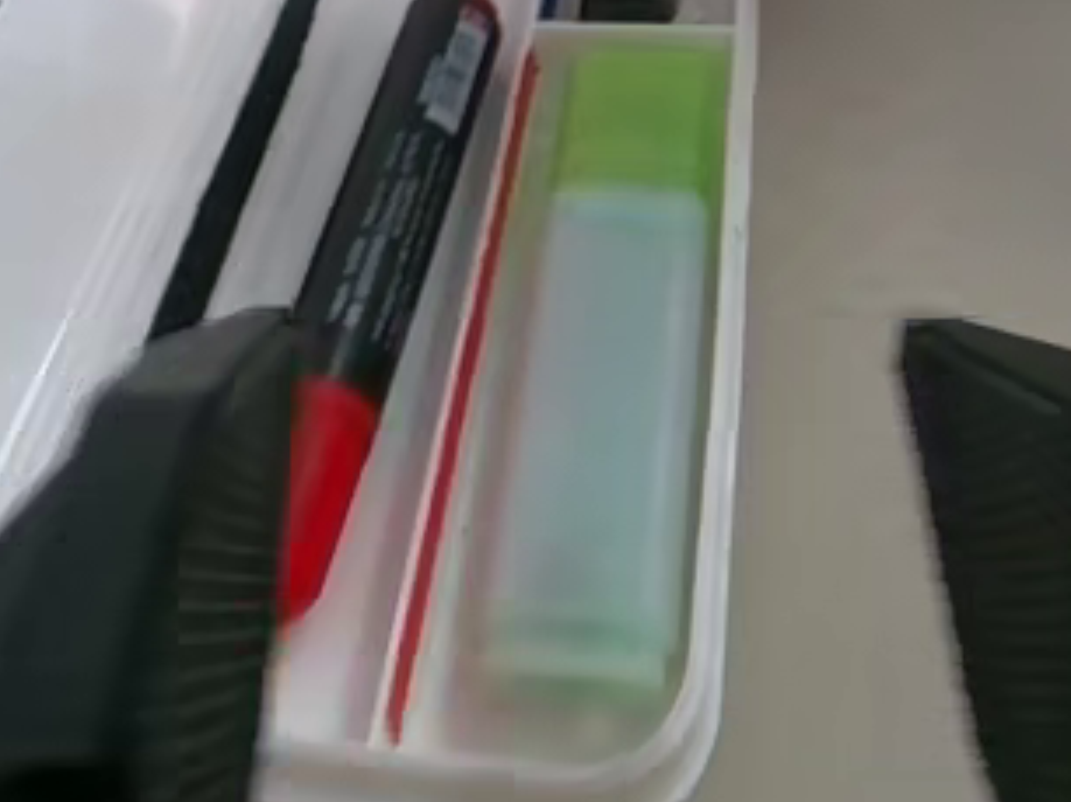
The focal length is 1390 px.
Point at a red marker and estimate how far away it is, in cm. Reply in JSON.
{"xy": [386, 218], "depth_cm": 21.0}
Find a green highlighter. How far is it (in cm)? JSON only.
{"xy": [596, 509], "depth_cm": 18.4}
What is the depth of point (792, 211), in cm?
23.2
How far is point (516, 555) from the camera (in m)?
0.182
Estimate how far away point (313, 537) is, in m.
0.182
